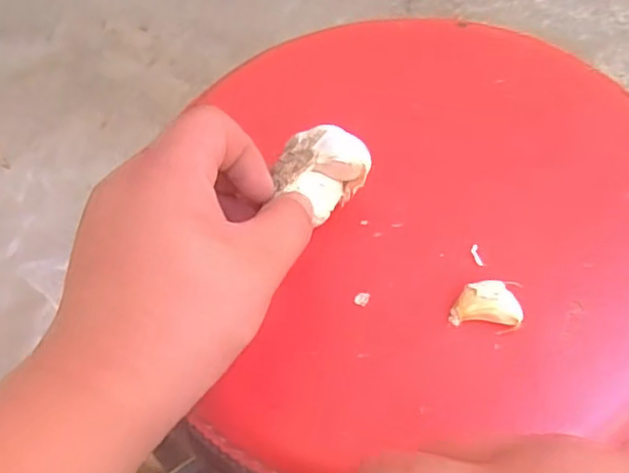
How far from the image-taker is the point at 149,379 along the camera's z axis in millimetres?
221

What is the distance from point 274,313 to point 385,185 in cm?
8.6

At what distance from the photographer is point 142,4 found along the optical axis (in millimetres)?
1052

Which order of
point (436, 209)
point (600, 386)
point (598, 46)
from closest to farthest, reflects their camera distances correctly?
point (600, 386) < point (436, 209) < point (598, 46)

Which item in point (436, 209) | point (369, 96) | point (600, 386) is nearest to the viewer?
point (600, 386)

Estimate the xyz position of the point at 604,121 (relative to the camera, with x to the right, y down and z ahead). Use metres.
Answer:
(0.151, -0.060, 0.342)

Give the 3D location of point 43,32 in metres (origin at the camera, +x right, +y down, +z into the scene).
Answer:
(-0.424, -0.319, 1.028)

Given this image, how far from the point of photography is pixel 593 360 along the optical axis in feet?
0.922

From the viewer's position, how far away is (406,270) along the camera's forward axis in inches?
12.04

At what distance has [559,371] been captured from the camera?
279 millimetres

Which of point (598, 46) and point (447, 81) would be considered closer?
point (447, 81)

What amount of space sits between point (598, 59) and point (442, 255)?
0.752 meters

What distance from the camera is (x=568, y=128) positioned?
34.0 cm

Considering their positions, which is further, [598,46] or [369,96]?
[598,46]

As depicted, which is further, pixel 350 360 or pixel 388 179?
pixel 388 179

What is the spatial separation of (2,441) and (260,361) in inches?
4.42

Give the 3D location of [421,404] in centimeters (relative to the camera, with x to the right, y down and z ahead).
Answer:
(4.4, 7.0, 27.3)

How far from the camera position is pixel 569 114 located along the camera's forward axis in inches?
13.57

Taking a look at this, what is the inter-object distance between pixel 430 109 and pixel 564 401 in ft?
0.536

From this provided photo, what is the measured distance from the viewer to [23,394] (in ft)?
0.702

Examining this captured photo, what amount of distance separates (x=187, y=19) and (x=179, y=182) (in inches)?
33.99

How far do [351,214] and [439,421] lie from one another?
0.106m

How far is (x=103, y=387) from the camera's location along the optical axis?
21.1 cm
